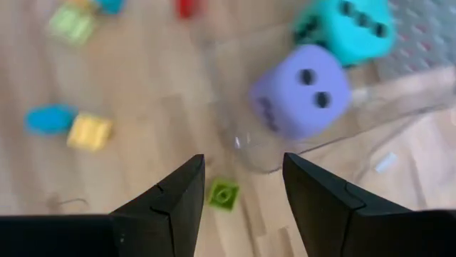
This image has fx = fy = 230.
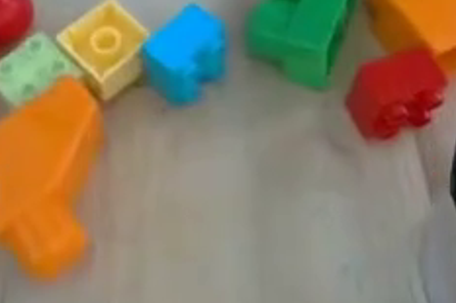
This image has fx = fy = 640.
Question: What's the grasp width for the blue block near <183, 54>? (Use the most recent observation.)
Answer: Approx. 0.041 m

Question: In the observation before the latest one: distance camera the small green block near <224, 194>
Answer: Approx. 0.275 m

